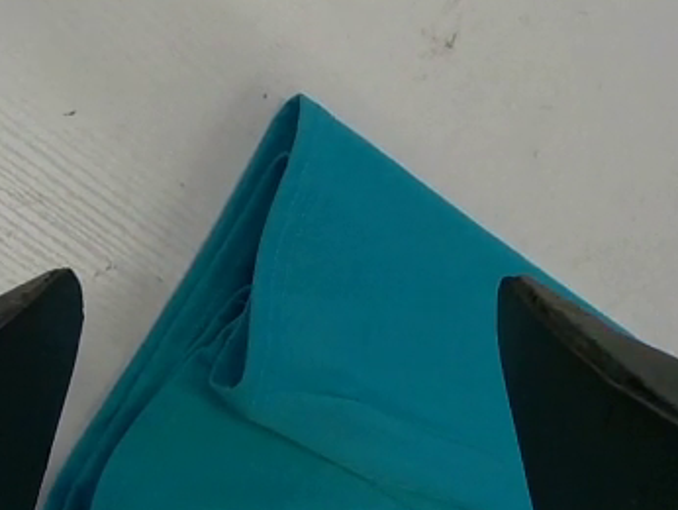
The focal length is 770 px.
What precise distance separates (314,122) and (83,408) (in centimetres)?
13.5

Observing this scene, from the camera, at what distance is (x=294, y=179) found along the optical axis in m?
0.294

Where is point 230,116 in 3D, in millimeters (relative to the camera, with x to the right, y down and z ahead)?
(-42, -53, 294)

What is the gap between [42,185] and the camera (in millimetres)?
262

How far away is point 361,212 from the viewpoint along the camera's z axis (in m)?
0.317

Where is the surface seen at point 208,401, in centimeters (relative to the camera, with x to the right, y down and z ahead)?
(-4.7, 5.2, 28.1)

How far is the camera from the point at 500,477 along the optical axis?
0.345 metres

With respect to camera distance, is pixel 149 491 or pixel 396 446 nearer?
pixel 149 491

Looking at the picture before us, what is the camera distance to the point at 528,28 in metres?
0.365

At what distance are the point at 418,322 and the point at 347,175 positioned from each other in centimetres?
6.9

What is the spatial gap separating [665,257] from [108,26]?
29.4 centimetres

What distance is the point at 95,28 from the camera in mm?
271

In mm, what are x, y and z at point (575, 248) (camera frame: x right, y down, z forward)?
(113, -4, 373)

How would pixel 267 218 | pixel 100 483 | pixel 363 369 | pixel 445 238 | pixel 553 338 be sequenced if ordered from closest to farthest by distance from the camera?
pixel 553 338 → pixel 100 483 → pixel 267 218 → pixel 363 369 → pixel 445 238

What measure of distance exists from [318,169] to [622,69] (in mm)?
188

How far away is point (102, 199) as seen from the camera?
0.271 meters

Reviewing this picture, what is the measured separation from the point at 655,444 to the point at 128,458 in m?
0.218

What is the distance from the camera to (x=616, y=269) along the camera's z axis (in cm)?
38.4

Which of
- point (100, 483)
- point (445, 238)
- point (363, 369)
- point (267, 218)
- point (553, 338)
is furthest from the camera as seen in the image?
point (445, 238)

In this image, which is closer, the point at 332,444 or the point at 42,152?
the point at 42,152

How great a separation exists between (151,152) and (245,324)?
0.072 meters

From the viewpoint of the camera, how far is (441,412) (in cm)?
33.2

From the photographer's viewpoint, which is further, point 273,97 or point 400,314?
point 400,314
